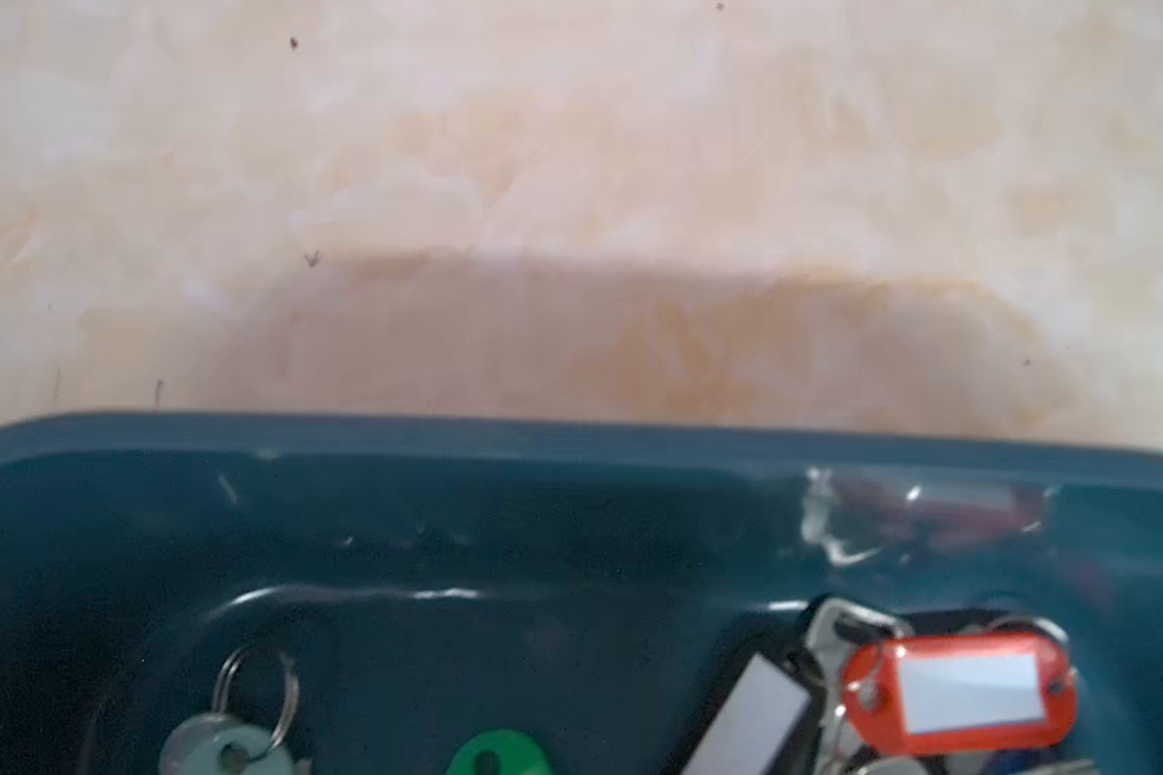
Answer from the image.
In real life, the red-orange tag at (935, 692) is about 1.9 in long.
